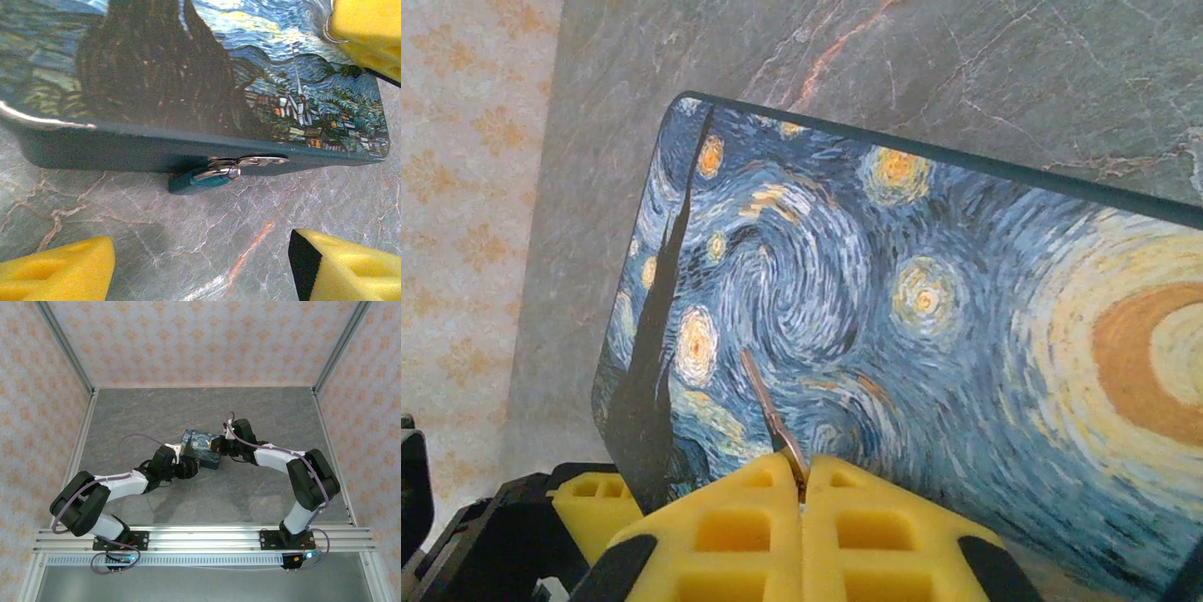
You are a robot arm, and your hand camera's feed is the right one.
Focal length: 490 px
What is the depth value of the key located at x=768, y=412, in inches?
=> roughly 4.5 in
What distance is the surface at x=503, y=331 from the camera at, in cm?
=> roughly 61.8 cm
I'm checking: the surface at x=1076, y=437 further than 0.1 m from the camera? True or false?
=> false
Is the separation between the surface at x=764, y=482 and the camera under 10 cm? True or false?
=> true
